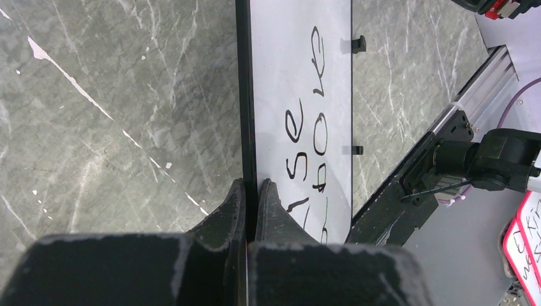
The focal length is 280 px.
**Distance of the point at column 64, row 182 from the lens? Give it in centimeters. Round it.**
Approximately 28 centimeters

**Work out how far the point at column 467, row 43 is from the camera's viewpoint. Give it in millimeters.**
Approximately 521 millimeters

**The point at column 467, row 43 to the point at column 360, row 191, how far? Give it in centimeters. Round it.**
Approximately 37 centimeters

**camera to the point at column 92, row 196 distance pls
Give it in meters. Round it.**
Approximately 0.29 meters

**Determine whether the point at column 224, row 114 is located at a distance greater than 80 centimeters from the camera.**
No

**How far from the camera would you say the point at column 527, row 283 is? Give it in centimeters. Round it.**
Approximately 65 centimeters

